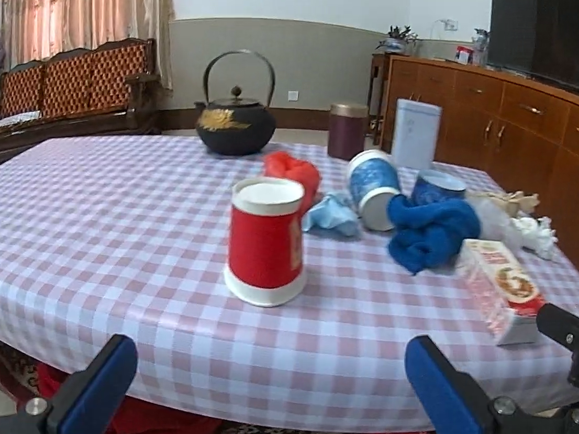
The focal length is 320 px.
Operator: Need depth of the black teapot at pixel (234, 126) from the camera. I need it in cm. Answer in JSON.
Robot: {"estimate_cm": 50.9}
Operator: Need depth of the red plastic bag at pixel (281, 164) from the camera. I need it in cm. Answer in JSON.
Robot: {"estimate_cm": 34.9}
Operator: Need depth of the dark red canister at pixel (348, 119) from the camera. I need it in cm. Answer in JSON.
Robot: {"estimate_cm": 52.4}
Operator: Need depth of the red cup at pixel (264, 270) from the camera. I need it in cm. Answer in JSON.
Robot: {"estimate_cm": 23.2}
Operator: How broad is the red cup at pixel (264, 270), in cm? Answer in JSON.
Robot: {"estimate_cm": 5.4}
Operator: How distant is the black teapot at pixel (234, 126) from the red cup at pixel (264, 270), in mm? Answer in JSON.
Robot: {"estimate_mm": 357}
